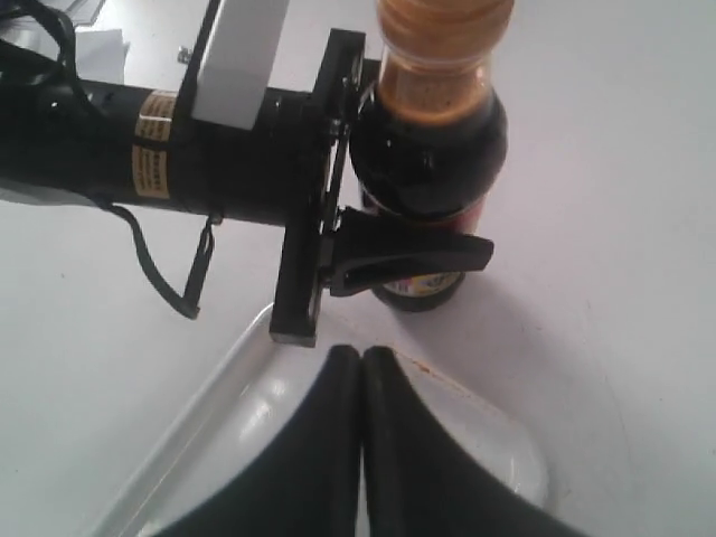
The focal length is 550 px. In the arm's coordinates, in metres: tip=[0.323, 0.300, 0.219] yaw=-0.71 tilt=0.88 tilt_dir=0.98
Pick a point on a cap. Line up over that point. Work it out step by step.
Cap: pixel (442, 22)
Where the gripper would land: (400, 496)
Error right in the picture ≈ 0.026 m
Error up in the picture ≈ 0.099 m
Picture right, in the arm's axes = (cos(yaw), sin(yaw)) = (cos(-0.71), sin(-0.71)) = (0.758, -0.652)
Picture up, in the arm's axes = (-sin(yaw), cos(yaw)) = (0.652, 0.758)
Move = error right × picture right + error up × picture up = 0.026 × (0.758, -0.652) + 0.099 × (0.652, 0.758) = (0.084, 0.058) m
New position = tip + move = (0.323, 0.300) + (0.084, 0.058) = (0.407, 0.358) m
Distance to move = √(0.084² + 0.058²) = 0.102 m
Lined up before moving (within 0.02 m)? 0.102 ≥ 0.02, so no
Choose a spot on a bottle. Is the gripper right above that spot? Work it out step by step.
Bottle: pixel (431, 168)
Where the gripper would land: (400, 496)
Error right in the picture ≈ 0.023 m
Error up in the picture ≈ 0.096 m
Picture right, in the arm's axes = (cos(yaw), sin(yaw)) = (cos(-0.71), sin(-0.71)) = (0.758, -0.652)
Picture up, in the arm's axes = (-sin(yaw), cos(yaw)) = (0.652, 0.758)
Move = error right × picture right + error up × picture up = 0.023 × (0.758, -0.652) + 0.096 × (0.652, 0.758) = (0.080, 0.058) m
New position = tip + move = (0.323, 0.300) + (0.080, 0.058) = (0.403, 0.358) m
Distance to move = √(0.080² + 0.058²) = 0.099 m
Lined up (within 0.02 m)? 0.099 ≥ 0.02, so no
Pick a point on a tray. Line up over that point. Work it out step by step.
Tray: pixel (225, 415)
Where the gripper would land: (400, 496)
Error right in the picture ≈ -0.103 m
Error up in the picture ≈ 0.043 m
Picture right, in the arm's axes = (cos(yaw), sin(yaw)) = (cos(-0.71), sin(-0.71)) = (0.758, -0.652)
Picture up, in the arm's axes = (-sin(yaw), cos(yaw)) = (0.652, 0.758)
Move = error right × picture right + error up × picture up = -0.103 × (0.758, -0.652) + 0.043 × (0.652, 0.758) = (-0.050, 0.100) m
New position = tip + move = (0.323, 0.300) + (-0.050, 0.100) = (0.273, 0.400) m
Distance to move = √((-0.050)² + 0.100²) = 0.112 m
Lined up before moving (within 0.02 m)? 0.112 ≥ 0.02, so no
